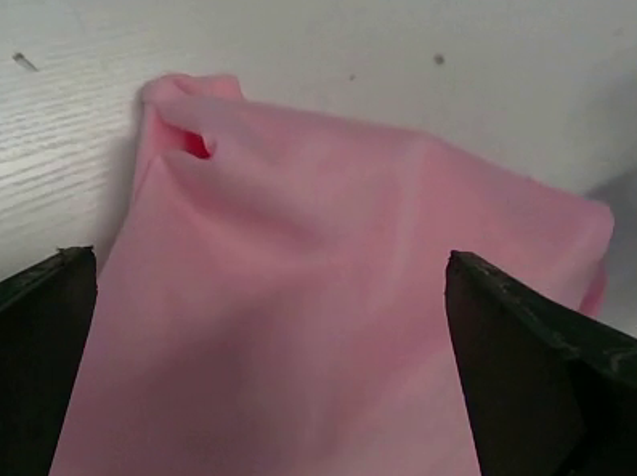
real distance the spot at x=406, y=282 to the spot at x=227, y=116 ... 0.099 metres.
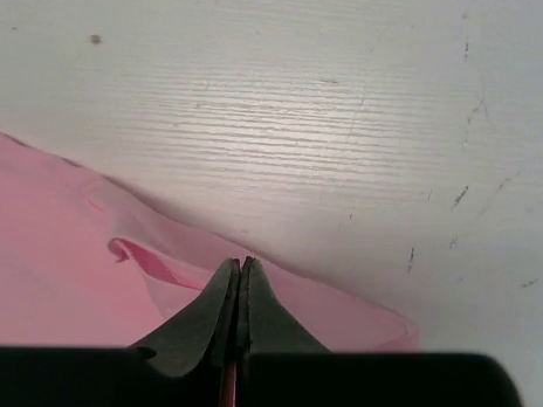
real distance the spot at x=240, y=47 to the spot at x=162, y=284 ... 0.147 metres.
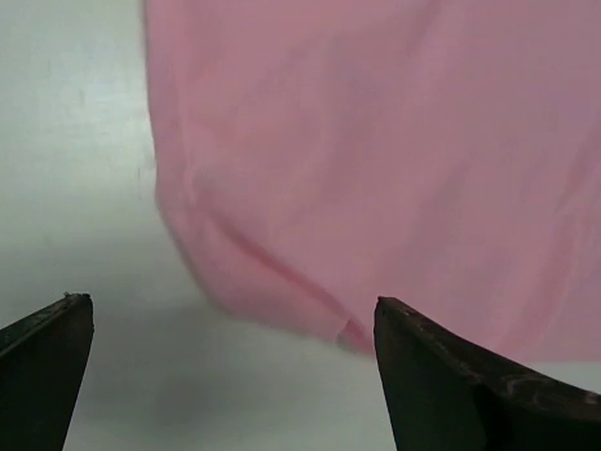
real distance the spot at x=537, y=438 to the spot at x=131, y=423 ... 0.229 metres.
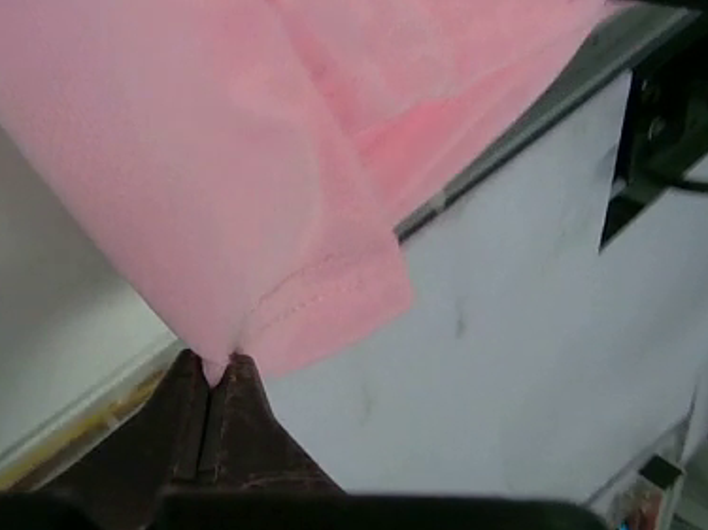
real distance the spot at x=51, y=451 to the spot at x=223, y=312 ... 0.115 metres.
